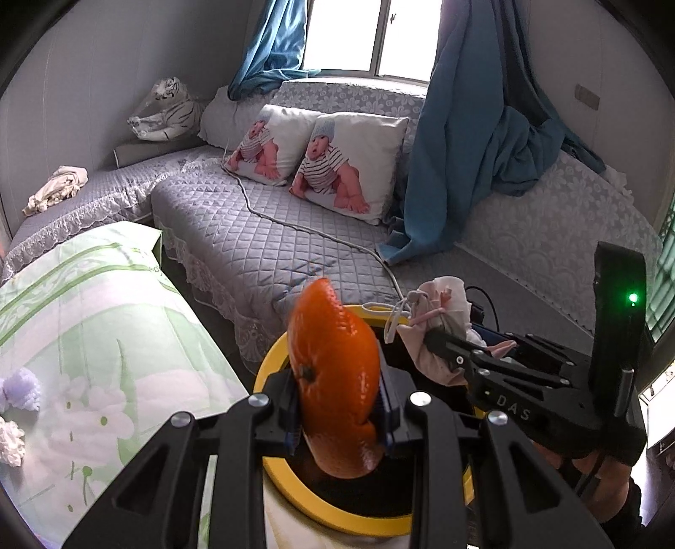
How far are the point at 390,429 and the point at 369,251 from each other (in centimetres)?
61.3

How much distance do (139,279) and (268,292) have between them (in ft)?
0.858

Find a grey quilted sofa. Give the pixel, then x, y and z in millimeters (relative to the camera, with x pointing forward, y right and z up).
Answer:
(262, 236), at (637, -195, 130)

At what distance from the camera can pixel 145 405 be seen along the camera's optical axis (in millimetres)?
165

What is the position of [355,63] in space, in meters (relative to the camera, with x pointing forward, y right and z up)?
(1.199, 0.107, 1.426)

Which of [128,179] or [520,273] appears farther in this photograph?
[128,179]

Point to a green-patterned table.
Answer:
(105, 330)

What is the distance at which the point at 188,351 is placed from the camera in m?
0.263

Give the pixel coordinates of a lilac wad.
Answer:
[21, 387]

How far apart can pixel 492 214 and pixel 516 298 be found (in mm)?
272

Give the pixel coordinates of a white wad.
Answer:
(10,439)

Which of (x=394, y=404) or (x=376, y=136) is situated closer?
(x=394, y=404)

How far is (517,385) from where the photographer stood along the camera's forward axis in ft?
0.341

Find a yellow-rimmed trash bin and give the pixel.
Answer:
(270, 367)

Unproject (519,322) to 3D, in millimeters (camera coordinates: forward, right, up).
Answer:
(543, 465, -90)

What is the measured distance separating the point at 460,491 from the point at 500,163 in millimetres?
837

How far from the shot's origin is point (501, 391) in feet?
0.340

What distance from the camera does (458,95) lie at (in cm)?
63.0

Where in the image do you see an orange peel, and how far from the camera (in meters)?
[335, 380], 0.078 meters

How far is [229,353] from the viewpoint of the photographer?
0.663 meters

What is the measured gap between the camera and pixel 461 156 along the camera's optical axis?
0.664 meters

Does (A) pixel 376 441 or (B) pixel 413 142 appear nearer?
(A) pixel 376 441

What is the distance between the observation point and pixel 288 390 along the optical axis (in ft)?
0.280
